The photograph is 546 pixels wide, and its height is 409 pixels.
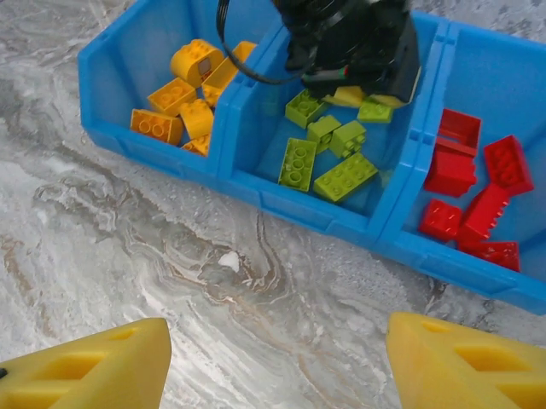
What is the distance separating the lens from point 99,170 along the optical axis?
0.369m

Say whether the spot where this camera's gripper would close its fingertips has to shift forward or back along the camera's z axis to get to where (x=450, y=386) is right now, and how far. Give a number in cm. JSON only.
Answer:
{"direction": "back", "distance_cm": 3.0}

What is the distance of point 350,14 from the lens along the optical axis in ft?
0.723

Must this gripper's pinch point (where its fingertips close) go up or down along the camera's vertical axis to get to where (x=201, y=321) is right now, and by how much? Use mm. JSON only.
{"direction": "down", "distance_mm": 68}

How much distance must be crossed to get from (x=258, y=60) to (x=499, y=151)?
0.281 meters

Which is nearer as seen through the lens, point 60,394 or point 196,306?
point 60,394

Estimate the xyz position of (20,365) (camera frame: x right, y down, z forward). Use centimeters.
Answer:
(-5.0, 3.2, 6.6)

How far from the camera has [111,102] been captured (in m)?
0.340

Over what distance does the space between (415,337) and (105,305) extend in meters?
0.295

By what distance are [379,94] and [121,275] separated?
0.914ft

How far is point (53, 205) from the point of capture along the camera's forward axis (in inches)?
13.62

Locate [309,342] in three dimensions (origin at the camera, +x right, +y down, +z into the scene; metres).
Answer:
(0.030, 0.120, 0.289)

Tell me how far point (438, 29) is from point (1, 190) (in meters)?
0.483

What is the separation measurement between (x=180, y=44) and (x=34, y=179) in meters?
0.232

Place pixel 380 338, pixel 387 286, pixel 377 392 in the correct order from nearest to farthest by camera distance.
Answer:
pixel 377 392 → pixel 380 338 → pixel 387 286

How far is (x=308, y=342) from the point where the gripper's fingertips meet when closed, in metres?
0.215

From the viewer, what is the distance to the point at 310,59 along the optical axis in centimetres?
25.0

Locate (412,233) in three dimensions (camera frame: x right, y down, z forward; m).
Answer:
(0.142, 0.029, 0.340)

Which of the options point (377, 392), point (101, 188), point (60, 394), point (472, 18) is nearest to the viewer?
point (60, 394)

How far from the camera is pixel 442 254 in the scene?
0.272 m

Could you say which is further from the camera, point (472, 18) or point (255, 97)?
point (472, 18)

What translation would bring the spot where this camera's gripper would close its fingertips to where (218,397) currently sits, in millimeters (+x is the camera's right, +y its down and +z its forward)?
(-46, 120, 173)

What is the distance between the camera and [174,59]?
0.406 metres

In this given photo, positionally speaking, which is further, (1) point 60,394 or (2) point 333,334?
(2) point 333,334

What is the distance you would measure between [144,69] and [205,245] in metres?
0.211

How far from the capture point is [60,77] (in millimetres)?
439

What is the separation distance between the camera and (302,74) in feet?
0.856
